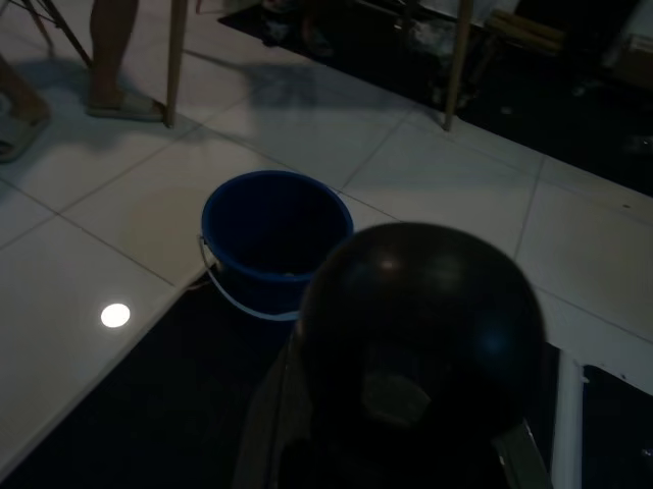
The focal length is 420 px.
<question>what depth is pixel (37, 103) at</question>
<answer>The camera is 119.7 cm from pixel (37, 103).</answer>
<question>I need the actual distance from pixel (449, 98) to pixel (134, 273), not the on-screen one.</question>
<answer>It's about 121.4 cm.</answer>
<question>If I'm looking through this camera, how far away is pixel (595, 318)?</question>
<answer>About 107.9 cm from the camera.</answer>
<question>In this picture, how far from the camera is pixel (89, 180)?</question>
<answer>Close to 112.1 cm.</answer>
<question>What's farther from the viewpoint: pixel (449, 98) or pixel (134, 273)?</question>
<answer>Pixel (449, 98), by depth.</answer>
